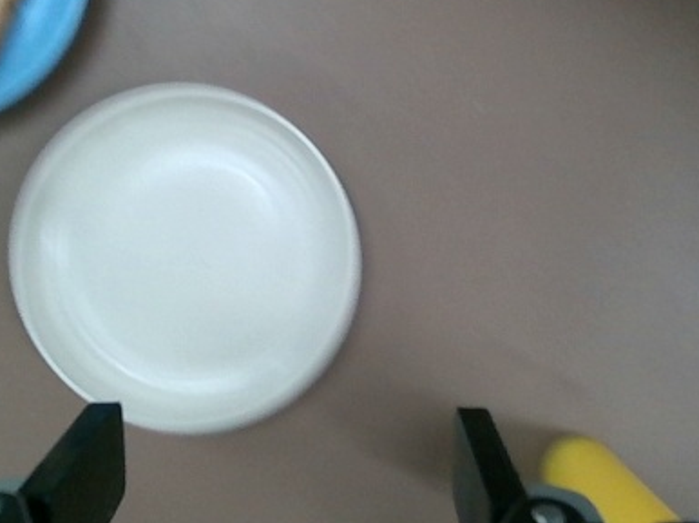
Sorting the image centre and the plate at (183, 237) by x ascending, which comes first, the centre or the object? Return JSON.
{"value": "the object"}

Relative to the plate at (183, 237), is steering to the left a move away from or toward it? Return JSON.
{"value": "toward"}

